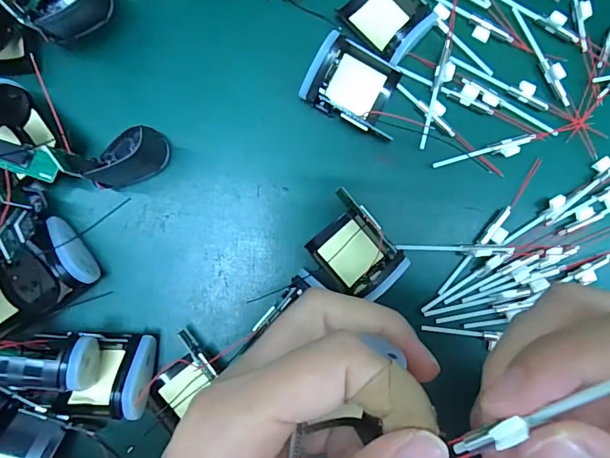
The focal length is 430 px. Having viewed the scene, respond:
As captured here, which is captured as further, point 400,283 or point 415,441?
point 400,283

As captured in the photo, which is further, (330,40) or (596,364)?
(330,40)

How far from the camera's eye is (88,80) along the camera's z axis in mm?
224

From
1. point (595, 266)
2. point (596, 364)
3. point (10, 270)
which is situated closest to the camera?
point (596, 364)

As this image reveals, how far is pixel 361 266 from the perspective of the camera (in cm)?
22.2

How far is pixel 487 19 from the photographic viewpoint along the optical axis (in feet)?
0.747

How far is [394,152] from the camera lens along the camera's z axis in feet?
0.737

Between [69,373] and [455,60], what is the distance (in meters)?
0.233

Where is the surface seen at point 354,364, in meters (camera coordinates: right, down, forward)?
(0.013, 0.036, 0.114)

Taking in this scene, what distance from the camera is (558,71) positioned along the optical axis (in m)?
0.221

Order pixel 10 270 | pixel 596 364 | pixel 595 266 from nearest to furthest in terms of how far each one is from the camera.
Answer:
pixel 596 364 < pixel 10 270 < pixel 595 266

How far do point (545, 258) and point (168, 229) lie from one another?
0.647ft

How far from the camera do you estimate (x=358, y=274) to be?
0.222 metres

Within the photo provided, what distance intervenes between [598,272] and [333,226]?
14.8 cm

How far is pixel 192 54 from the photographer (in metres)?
0.228

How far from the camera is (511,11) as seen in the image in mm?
227

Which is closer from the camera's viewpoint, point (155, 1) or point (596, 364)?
point (596, 364)

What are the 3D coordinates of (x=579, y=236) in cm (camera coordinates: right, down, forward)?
(14.9, 0.4, 22.5)

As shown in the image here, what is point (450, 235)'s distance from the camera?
0.227 meters

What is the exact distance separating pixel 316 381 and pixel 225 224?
129 millimetres

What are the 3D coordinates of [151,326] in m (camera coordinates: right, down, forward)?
(-0.075, 0.048, 0.220)

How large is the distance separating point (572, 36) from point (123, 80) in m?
0.240

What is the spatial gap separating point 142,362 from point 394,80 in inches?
7.28
